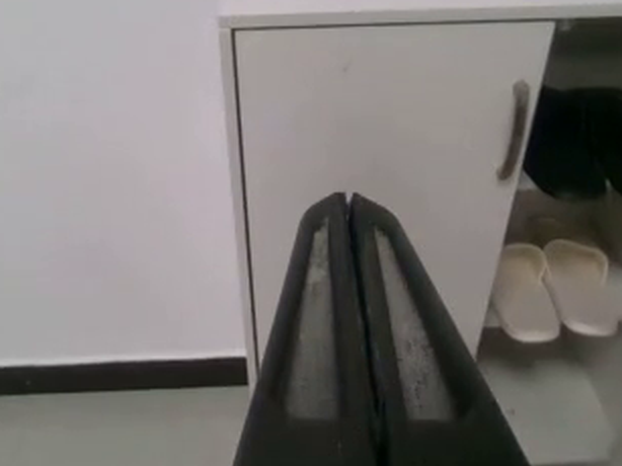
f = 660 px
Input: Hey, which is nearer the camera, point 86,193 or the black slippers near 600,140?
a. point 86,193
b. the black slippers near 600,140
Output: b.
